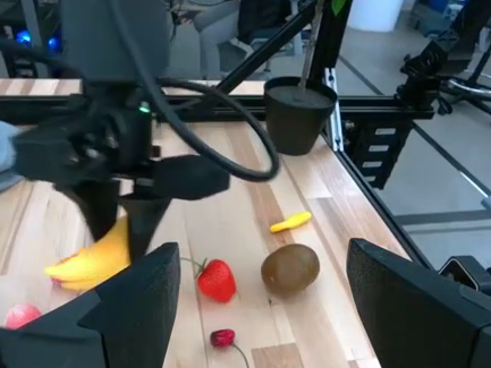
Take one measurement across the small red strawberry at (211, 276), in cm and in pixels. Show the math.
Actual size ≈ 3.7 cm
Edge pixels: (198, 284), (228, 266)
Apparent size = √((228 - 198)² + (284 - 266)²) = 35 px
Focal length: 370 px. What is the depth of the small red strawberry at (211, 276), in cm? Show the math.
Depth = focal length · actual size / apparent size = 370 · 3.7 / 35 = 39.1 cm
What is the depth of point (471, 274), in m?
0.39
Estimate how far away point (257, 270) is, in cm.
43.3
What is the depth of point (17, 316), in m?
0.33
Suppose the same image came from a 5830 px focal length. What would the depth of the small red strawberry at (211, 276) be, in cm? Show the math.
Depth = focal length · actual size / apparent size = 5830 · 3.7 / 35 = 616.3 cm
